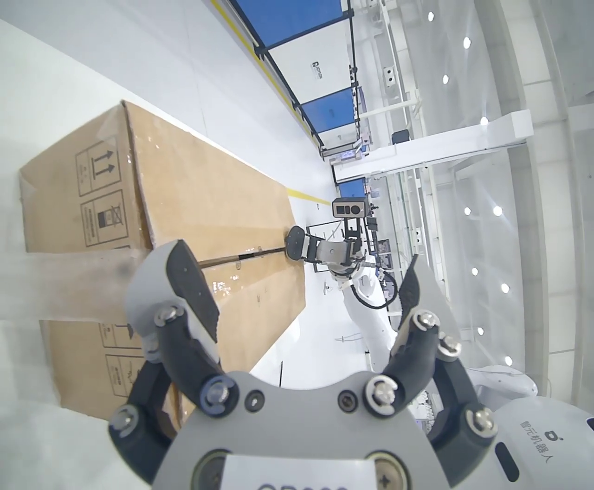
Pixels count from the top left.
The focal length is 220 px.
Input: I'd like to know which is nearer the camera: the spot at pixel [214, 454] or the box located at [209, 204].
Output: The nearer one is the spot at pixel [214, 454].
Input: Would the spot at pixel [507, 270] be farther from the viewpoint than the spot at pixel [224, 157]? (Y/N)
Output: Y.
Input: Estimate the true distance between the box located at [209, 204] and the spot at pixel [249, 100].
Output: 2476 millimetres
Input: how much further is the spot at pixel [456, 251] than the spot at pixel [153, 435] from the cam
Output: 6473 millimetres.
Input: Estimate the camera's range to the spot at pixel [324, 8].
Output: It's roughly 2117 millimetres from the lens.
